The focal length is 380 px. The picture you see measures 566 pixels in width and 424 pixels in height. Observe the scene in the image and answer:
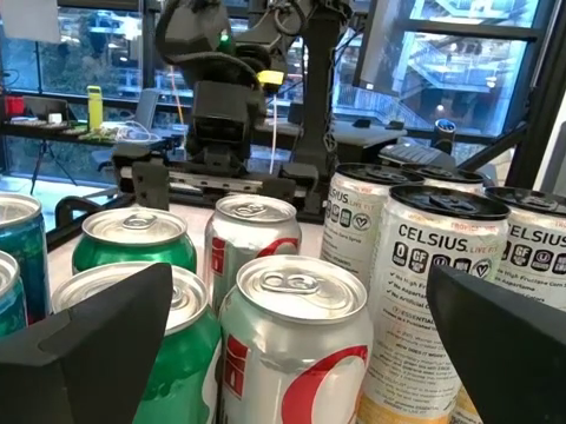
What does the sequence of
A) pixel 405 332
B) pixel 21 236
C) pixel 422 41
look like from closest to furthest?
pixel 21 236 < pixel 405 332 < pixel 422 41

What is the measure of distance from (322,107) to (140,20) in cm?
320.1

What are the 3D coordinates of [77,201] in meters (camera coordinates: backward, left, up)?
(-0.640, 0.360, 0.018)

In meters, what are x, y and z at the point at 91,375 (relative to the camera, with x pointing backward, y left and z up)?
(-0.064, 0.034, -0.029)

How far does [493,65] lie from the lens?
10.848ft

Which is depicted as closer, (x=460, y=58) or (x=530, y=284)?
(x=530, y=284)

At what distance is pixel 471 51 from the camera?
3270 mm

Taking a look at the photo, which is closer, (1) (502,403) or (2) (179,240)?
(1) (502,403)

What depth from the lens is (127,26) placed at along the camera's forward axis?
3209mm

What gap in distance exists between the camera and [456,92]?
3368 mm

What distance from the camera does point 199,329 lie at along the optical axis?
5.52 inches

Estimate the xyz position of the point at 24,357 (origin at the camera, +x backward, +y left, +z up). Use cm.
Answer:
(-5.4, 3.9, -2.2)

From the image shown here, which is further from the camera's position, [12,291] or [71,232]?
[71,232]

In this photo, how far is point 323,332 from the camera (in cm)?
14.5

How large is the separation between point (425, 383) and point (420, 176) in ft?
0.430

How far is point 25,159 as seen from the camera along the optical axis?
3.310 m

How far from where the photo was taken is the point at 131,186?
33.2 cm

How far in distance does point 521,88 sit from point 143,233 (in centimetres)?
395.7

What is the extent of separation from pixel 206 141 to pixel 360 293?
0.219 meters

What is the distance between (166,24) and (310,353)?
0.982ft

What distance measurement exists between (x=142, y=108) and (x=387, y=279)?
10.736 feet

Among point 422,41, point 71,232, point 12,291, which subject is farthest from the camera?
point 422,41

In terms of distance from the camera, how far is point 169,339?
128 mm
